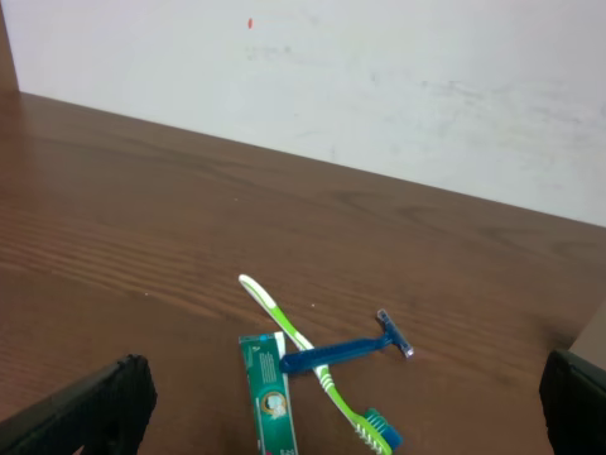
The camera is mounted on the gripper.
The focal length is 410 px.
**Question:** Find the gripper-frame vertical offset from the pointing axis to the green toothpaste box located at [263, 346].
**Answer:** 133 mm down

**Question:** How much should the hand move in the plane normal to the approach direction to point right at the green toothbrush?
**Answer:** 17 mm right, then 153 mm down

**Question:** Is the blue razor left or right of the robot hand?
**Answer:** left

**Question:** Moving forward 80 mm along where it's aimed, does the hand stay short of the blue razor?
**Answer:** yes

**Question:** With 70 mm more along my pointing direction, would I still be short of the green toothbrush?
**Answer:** yes

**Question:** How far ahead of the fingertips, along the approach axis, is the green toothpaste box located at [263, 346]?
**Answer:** 155 mm

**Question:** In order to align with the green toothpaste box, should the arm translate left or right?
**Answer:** left

